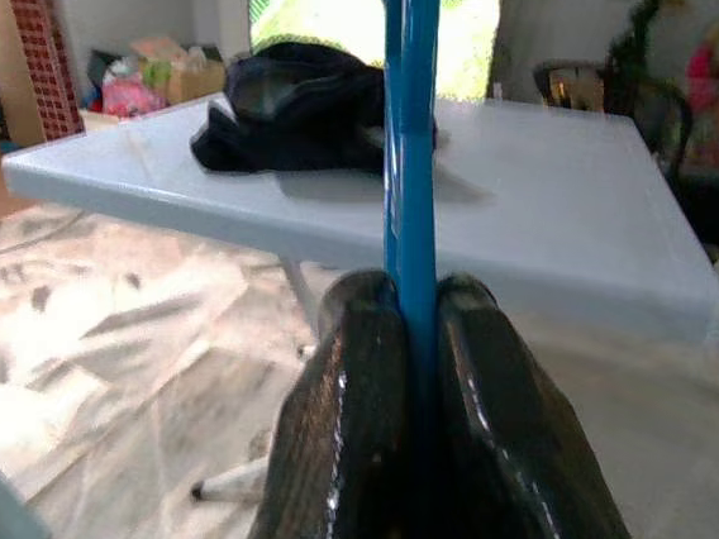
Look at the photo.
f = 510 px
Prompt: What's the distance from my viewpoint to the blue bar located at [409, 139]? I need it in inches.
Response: roughly 3.8 inches

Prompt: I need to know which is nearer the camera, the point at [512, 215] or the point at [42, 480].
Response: the point at [512, 215]

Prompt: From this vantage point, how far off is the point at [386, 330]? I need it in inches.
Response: roughly 2.8 inches

